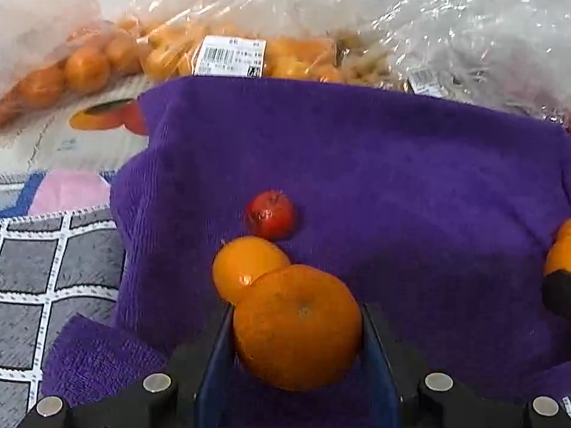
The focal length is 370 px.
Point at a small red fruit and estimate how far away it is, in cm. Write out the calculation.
Location: (271, 214)
Edge pixels: (262, 192), (281, 240)
Apparent size = √((281 − 262)² + (240 − 192)²) = 52 px
Physical size ≈ 2.4 cm
Distance from the camera = focal length × physical size / apparent size = 370 × 2.4 / 52 = 17.1 cm
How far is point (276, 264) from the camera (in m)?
0.142
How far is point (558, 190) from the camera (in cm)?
25.5
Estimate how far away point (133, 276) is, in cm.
12.0
